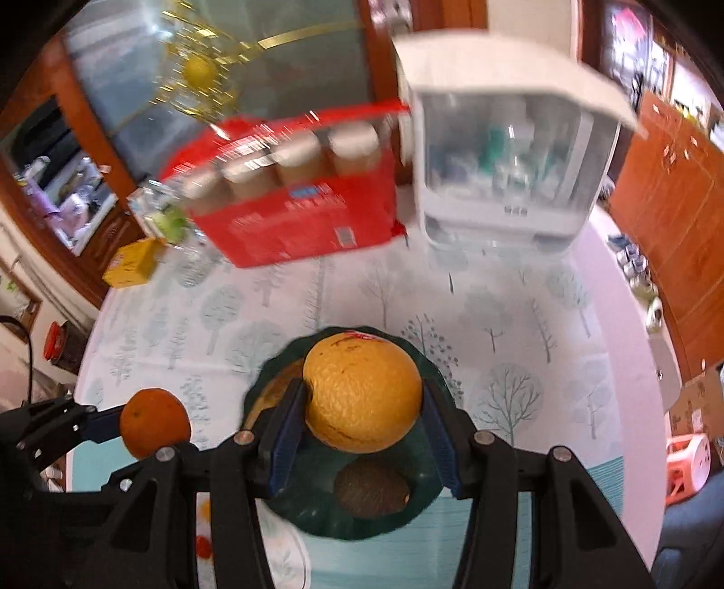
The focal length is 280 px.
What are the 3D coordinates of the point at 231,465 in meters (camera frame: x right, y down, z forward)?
(-0.037, 0.043, 0.063)

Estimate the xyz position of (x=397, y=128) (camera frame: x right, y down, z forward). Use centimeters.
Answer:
(5.5, -29.0, 36.7)

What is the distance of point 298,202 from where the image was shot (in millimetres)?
316

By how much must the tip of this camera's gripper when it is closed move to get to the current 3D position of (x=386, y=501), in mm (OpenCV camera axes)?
(19, 129, 71)

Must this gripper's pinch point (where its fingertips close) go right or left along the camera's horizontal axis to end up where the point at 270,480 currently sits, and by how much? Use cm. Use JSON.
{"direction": "left", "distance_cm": 2.7}

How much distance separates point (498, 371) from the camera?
0.294 m

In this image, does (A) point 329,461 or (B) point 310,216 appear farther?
(B) point 310,216

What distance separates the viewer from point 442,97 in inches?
8.10

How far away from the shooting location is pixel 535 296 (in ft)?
1.097

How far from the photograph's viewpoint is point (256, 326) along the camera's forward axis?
14.83 inches

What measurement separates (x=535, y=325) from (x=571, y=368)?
0.255 feet

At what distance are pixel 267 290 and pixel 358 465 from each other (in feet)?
0.954

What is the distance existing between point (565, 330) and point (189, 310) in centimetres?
58.7

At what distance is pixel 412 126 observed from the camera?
252 mm

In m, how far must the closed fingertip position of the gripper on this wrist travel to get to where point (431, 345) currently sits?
0.212

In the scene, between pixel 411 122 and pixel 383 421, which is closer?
pixel 383 421

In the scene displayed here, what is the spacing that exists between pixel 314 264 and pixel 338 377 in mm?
339

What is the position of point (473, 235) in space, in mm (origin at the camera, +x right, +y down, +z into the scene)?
(160, -111, 370)

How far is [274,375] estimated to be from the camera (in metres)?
0.307

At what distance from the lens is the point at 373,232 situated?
0.386m

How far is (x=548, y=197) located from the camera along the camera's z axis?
26.5 centimetres

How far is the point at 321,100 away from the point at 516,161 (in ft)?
1.126

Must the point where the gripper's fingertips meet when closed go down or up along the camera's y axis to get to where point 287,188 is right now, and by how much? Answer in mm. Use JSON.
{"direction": "up", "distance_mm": 181}

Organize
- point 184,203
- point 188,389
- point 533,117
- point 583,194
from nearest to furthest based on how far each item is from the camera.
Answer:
point 533,117 → point 583,194 → point 184,203 → point 188,389

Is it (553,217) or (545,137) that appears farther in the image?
(553,217)

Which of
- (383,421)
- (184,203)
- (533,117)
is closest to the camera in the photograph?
(383,421)

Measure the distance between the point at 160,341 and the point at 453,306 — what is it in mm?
482
